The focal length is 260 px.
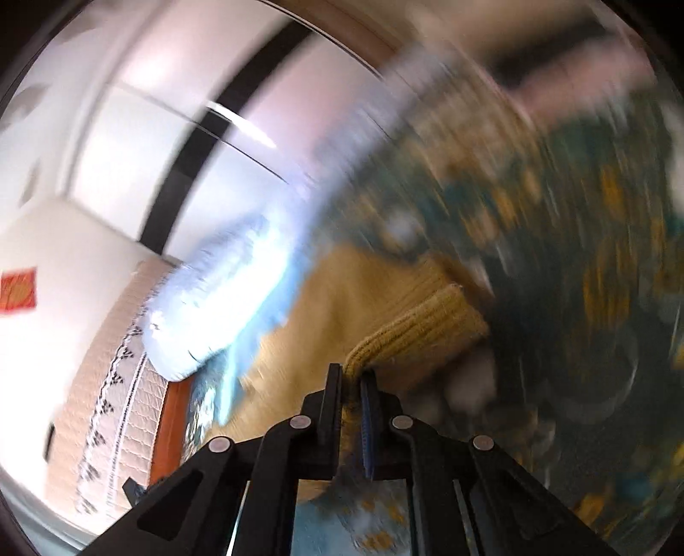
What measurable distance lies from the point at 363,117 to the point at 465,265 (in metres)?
0.655

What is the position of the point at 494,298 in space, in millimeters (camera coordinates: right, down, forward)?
(134, -2, 212)

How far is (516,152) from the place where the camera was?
24.6cm

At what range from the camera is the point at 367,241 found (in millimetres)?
444

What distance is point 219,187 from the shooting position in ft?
5.297

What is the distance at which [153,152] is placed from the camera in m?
1.299

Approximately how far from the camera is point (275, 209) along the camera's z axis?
3.209ft

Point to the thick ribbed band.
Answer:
(423, 329)

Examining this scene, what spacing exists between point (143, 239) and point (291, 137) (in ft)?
4.773

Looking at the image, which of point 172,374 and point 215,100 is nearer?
point 172,374

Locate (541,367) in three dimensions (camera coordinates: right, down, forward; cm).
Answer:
(14.5, 5.0, 15.3)

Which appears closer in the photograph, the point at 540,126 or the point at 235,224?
the point at 540,126

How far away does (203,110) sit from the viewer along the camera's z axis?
124.4cm

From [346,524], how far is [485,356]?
0.752 feet

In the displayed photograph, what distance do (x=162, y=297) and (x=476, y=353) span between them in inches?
49.72

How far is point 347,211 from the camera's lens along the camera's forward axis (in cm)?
57.3

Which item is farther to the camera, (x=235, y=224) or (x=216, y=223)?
(x=216, y=223)

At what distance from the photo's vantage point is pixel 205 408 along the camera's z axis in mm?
812
